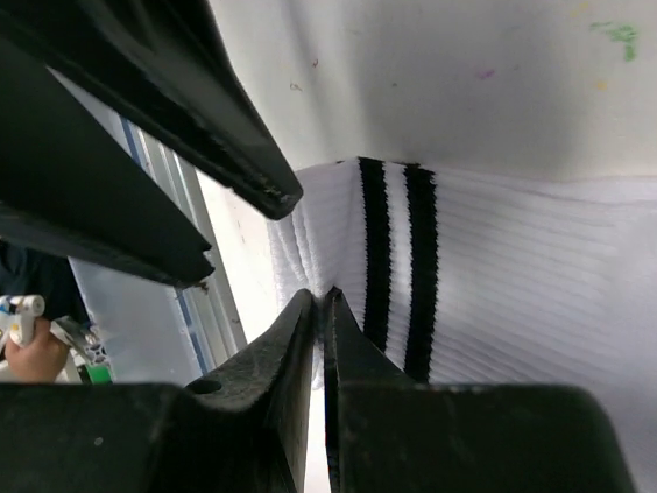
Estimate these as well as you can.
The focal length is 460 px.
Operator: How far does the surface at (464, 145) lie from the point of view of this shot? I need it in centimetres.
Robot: 12.0
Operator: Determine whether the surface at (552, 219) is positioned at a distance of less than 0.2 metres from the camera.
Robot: Yes
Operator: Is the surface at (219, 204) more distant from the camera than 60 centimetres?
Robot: No
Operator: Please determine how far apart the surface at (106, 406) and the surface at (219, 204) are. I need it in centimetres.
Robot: 21.7
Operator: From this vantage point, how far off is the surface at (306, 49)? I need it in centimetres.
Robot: 15.6
